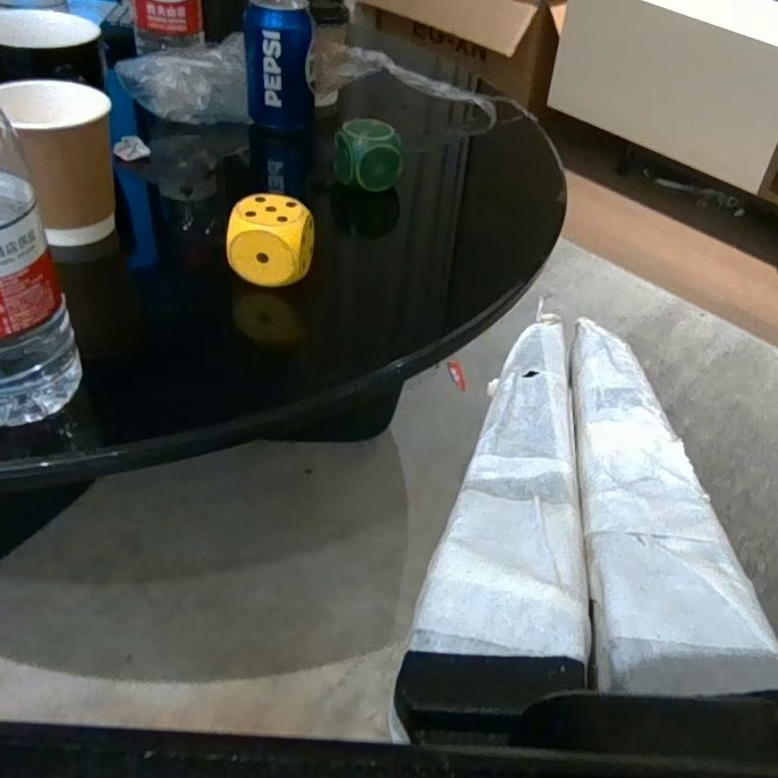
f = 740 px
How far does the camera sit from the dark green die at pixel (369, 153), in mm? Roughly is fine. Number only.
630
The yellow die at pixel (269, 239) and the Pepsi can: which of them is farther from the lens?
Pepsi can
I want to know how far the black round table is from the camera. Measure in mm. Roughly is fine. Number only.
530
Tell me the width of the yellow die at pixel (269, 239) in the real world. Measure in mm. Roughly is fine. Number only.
58
